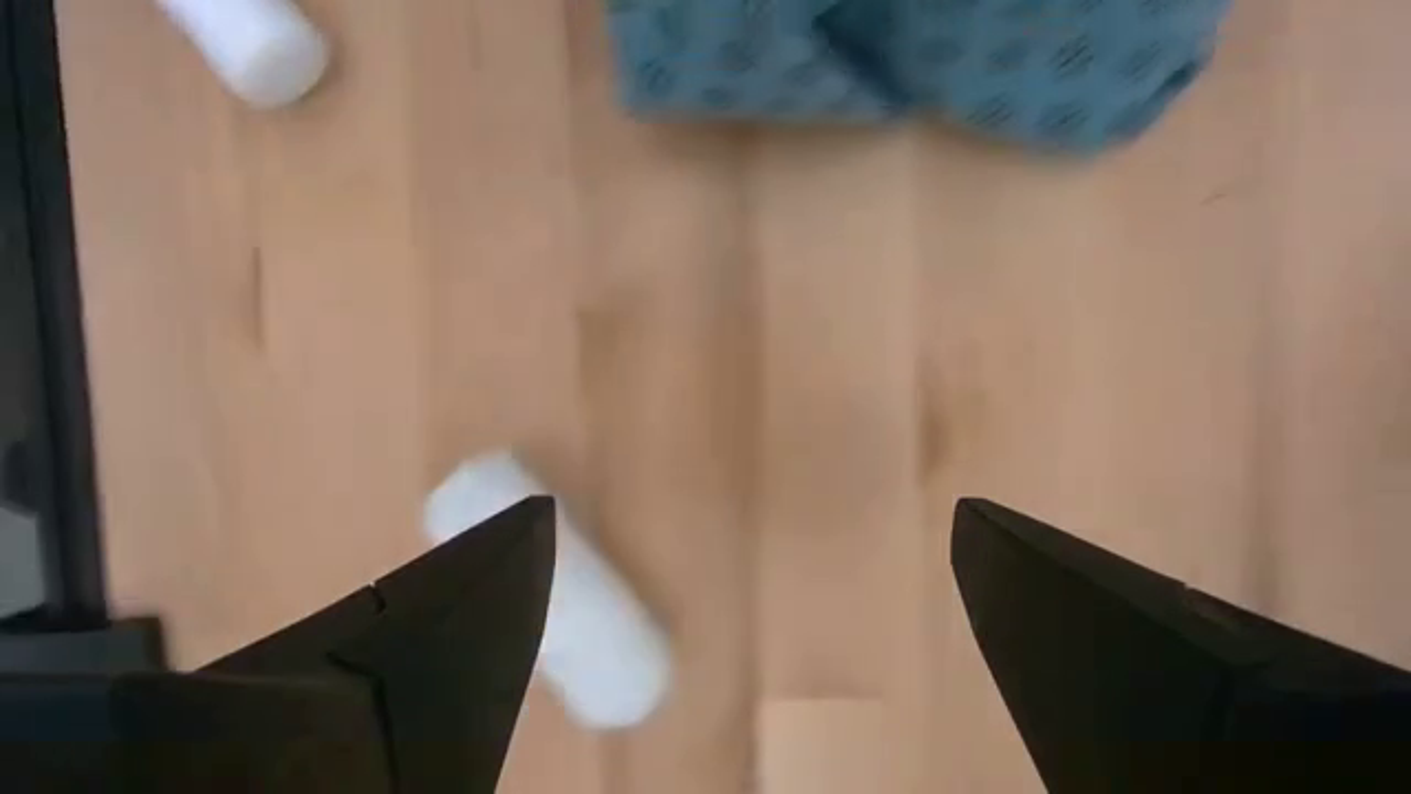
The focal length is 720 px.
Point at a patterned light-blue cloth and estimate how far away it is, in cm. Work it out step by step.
Location: (1054, 73)
Endpoints: (620, 74), (1196, 74)
Apparent span = 1196 - 620 = 576 px
True span ~ 13.5 cm
Distance from the camera = focal length * true span / apparent span = 720 * 13.5 / 576 = 16.9 cm
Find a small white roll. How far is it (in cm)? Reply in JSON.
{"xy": [605, 651], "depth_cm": 19.4}
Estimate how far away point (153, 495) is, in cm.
21.4
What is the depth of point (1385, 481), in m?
0.181
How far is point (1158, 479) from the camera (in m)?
0.186
